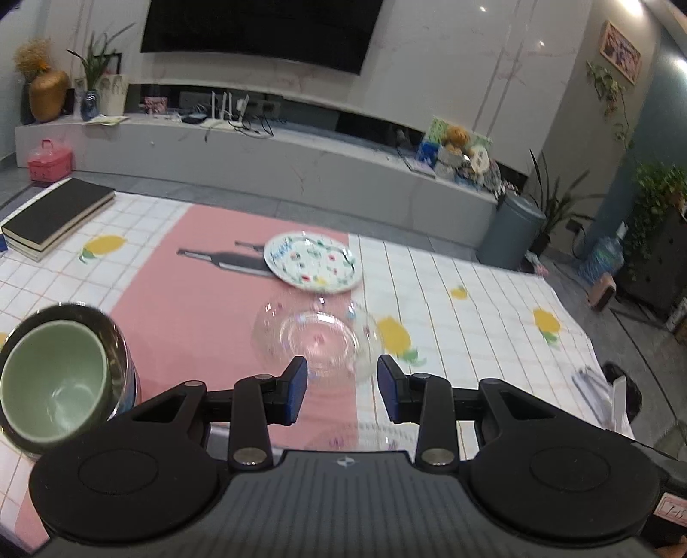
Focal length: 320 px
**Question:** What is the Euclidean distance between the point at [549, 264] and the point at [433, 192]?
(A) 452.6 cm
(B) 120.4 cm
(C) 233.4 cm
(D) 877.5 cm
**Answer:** (B)

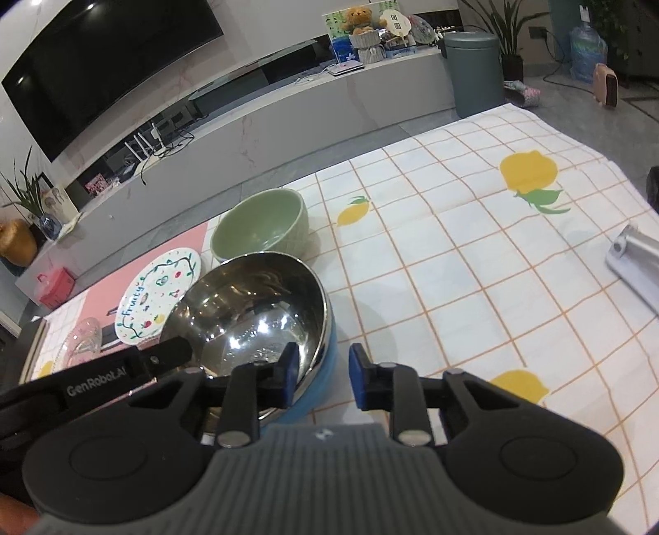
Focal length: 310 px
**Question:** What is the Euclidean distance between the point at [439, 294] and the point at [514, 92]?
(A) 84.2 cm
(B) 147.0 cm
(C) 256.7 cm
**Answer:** (B)

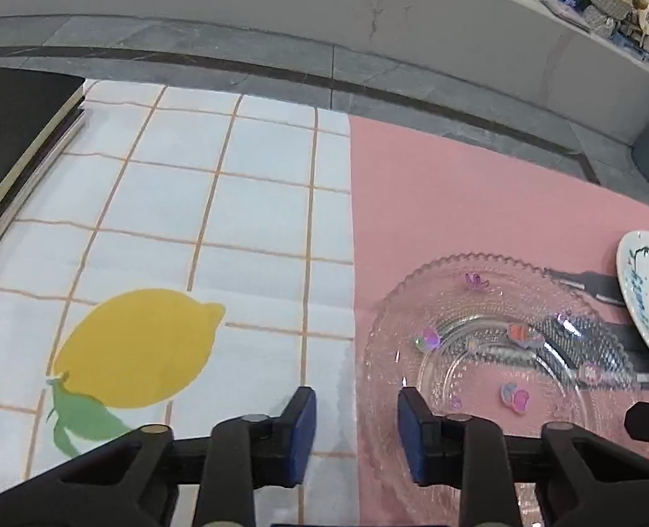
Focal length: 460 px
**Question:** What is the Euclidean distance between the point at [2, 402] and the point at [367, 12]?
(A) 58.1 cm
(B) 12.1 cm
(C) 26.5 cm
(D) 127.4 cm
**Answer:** (D)

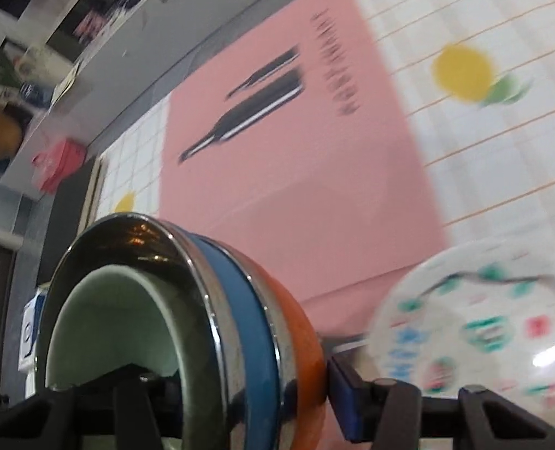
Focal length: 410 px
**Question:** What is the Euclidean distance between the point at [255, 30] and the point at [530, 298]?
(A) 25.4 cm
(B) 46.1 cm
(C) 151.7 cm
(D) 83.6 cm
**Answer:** (B)

